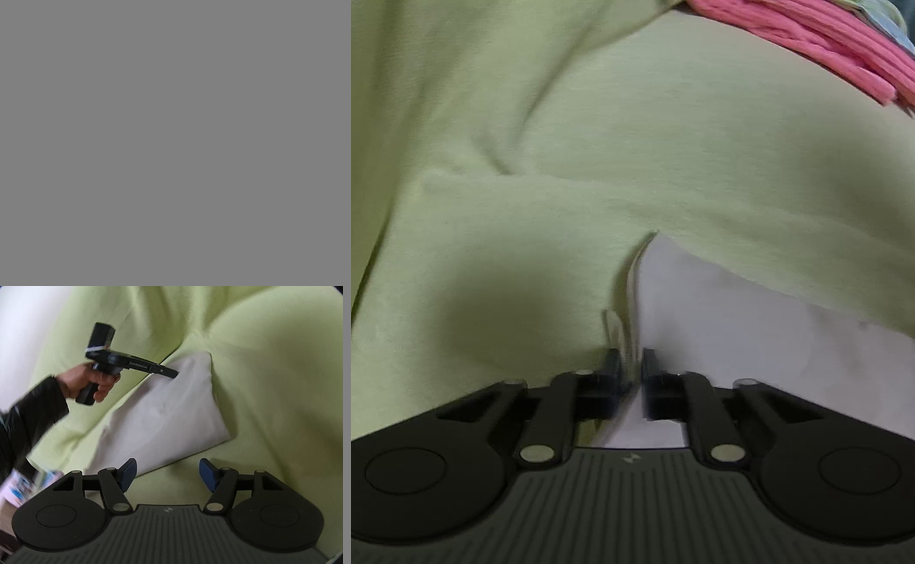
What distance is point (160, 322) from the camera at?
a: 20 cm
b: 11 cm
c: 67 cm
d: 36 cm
d
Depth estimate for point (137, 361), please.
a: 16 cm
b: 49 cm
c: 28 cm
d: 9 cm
c
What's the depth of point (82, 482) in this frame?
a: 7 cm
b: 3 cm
a
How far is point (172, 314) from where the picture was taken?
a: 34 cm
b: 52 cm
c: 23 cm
a
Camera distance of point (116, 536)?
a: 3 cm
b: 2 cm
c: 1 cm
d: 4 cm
d
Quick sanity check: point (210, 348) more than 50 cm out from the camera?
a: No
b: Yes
a
